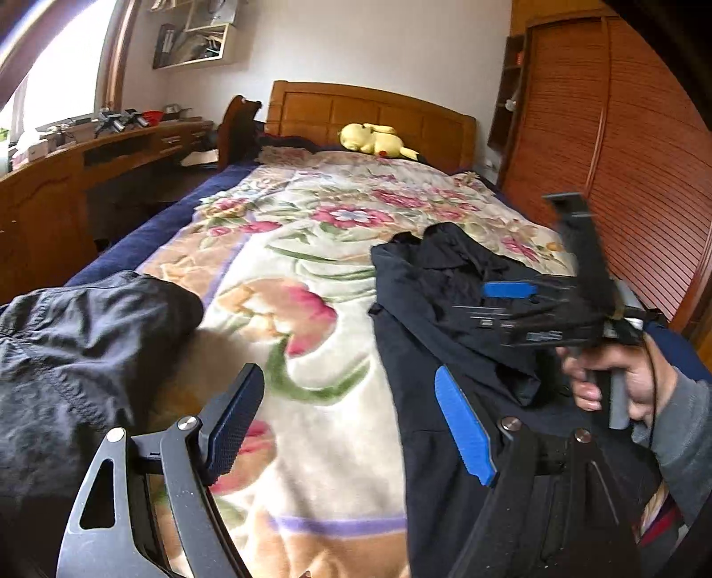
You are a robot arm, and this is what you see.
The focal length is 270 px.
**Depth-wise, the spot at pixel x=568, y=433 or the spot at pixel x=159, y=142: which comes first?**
Should be the spot at pixel x=568, y=433.

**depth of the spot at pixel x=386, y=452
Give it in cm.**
The camera is 19.8 cm from the spot at pixel x=386, y=452.

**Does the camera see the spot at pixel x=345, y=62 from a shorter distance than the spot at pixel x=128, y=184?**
No.

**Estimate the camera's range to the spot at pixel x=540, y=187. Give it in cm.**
The camera is 109.3 cm from the spot at pixel x=540, y=187.

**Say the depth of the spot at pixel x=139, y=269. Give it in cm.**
Estimated at 33.8 cm.

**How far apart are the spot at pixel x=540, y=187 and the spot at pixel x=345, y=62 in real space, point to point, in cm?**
The distance is about 138.4 cm.

